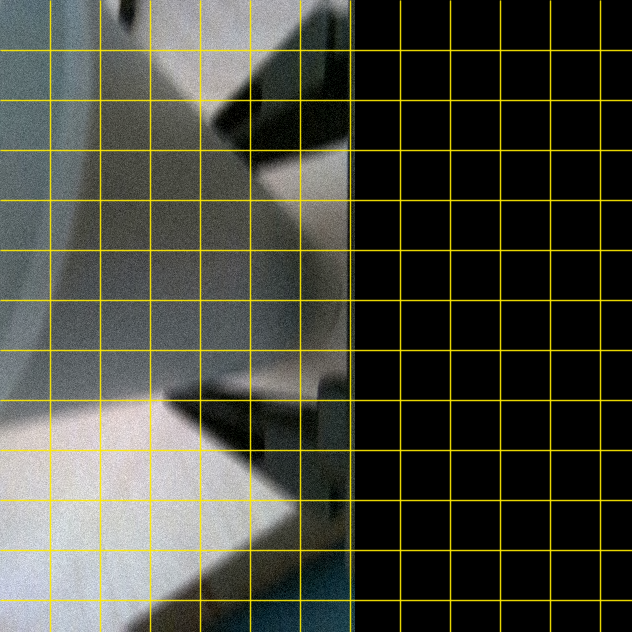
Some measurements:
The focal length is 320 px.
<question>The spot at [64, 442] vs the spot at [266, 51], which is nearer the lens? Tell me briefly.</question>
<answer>The nearer one is the spot at [266, 51].</answer>
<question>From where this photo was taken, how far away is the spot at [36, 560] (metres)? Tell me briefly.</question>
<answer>Around 0.237 m.</answer>
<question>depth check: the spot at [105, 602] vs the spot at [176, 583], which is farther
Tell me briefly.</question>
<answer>the spot at [105, 602]</answer>
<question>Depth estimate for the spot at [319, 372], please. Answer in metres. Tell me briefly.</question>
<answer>The camera is 0.123 m from the spot at [319, 372].</answer>
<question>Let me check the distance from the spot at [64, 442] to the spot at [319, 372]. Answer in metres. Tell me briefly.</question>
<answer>Approximately 0.186 m.</answer>
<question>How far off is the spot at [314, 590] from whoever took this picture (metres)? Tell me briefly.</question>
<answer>Maybe 0.370 m.</answer>
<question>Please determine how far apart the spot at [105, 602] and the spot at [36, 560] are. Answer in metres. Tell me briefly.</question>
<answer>Close to 0.086 m.</answer>
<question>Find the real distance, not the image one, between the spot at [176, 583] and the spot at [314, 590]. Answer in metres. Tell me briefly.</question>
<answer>~0.328 m</answer>
